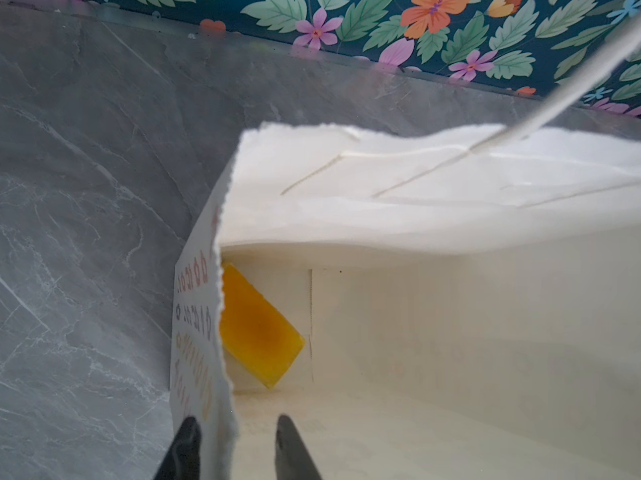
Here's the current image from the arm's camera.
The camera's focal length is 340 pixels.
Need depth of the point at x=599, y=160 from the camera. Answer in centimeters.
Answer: Roughly 12 cm
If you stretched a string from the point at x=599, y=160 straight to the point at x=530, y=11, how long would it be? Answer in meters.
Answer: Roughly 0.46 m
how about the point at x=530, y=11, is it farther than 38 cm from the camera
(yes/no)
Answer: Yes
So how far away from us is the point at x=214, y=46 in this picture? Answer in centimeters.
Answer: Roughly 38 cm
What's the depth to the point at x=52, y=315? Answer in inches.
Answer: Roughly 10 in
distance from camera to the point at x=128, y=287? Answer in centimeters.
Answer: Roughly 28 cm
